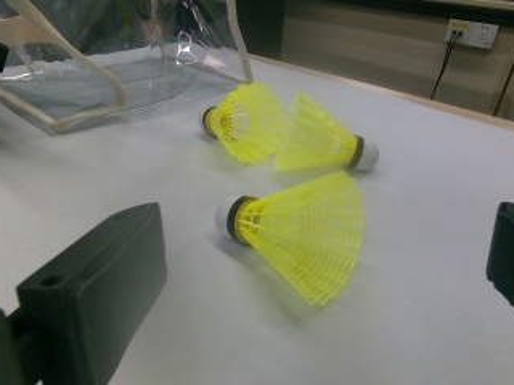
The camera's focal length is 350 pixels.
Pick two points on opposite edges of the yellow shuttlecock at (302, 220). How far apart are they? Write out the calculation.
Physical size ~ 5.7 cm
Endpoints: (269, 262), (341, 172)
Size in pixels = sqrt((341 - 269)**2 + (262 - 172)**2) = 115 px
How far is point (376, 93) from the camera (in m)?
0.467
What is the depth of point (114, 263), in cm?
6.1
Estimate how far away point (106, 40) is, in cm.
37.9
